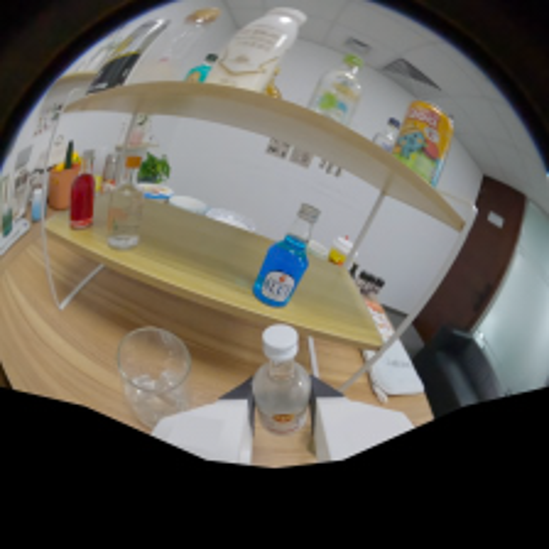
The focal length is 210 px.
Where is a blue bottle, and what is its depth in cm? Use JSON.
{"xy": [285, 263], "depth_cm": 18.6}
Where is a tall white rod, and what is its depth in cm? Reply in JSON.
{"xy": [442, 270], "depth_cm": 16.4}
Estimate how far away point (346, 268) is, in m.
0.38
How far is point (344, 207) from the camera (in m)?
1.92
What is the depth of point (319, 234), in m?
2.07
